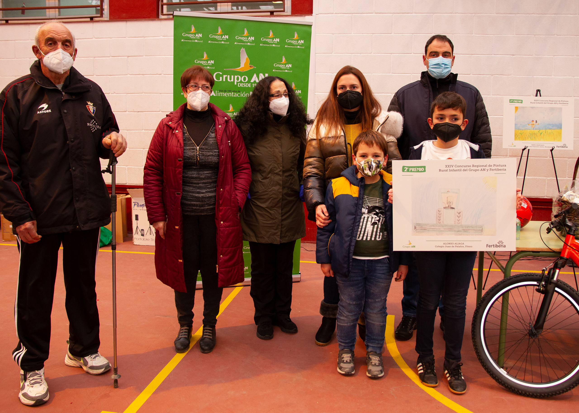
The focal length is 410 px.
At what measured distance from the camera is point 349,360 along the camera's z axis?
259 cm

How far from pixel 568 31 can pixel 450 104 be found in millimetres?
4517

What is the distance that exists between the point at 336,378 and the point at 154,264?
310 cm

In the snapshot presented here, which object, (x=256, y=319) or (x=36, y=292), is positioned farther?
(x=256, y=319)

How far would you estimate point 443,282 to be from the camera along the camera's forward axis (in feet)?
7.96

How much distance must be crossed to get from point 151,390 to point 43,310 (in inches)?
30.4

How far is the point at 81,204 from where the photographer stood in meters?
2.31

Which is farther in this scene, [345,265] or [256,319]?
[256,319]

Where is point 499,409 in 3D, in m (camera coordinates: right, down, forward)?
(1.16, 1.12, 2.26)

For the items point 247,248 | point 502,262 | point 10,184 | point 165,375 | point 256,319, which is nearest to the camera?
point 10,184

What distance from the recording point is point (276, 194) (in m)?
3.00

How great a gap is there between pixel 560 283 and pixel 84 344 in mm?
2885

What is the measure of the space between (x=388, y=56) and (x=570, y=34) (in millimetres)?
2383

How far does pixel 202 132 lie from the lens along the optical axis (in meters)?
2.76

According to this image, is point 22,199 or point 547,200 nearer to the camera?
point 22,199

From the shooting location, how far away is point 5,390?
7.88ft

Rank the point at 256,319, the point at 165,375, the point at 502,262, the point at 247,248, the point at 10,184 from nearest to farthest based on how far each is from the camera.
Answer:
the point at 10,184 < the point at 165,375 < the point at 256,319 < the point at 247,248 < the point at 502,262

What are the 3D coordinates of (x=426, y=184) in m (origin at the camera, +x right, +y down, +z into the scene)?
(0.76, -0.12, 2.25)

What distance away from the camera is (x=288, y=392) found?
7.93 ft

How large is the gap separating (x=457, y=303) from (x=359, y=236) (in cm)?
68

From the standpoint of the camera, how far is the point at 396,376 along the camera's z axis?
260 cm

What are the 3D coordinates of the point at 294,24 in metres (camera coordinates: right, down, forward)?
(0.05, -1.77, 3.96)

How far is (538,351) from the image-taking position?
2916 mm
